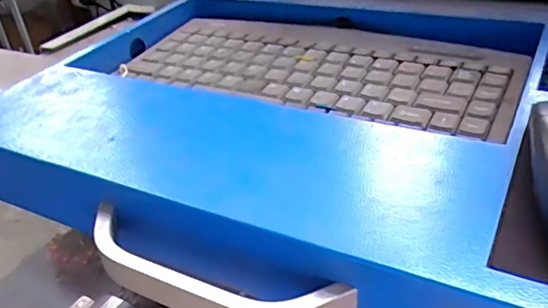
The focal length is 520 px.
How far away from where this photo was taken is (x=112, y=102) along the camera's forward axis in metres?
0.32

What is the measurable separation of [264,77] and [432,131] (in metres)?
0.13

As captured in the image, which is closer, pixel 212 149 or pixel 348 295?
pixel 348 295

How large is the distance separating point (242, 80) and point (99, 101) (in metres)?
0.10

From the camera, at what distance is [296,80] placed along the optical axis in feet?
1.20

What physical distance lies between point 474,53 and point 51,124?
0.943ft

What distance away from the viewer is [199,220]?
295 millimetres

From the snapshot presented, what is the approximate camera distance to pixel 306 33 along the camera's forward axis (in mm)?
425

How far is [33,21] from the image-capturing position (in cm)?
158.8

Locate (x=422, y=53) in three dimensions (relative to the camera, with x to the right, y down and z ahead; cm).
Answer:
(10.8, -7.4, 37.9)

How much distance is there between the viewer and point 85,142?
0.28m

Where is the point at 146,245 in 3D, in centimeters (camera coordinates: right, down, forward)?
(-6.8, 4.9, 27.7)

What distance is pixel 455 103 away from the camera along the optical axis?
1.057 ft

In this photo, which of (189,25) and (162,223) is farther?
(189,25)

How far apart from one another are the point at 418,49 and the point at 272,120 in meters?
0.14

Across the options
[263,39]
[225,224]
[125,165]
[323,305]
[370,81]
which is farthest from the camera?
[263,39]

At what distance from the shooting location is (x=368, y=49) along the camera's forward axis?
0.39m

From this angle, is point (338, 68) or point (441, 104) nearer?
point (441, 104)

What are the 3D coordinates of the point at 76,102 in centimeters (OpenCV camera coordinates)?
(-12.3, -3.2, 32.3)

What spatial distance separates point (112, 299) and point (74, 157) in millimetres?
281

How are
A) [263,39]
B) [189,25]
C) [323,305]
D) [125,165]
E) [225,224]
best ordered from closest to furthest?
[323,305] → [125,165] → [225,224] → [263,39] → [189,25]

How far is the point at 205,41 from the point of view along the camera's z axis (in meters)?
0.44

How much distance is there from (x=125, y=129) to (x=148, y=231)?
0.189 ft
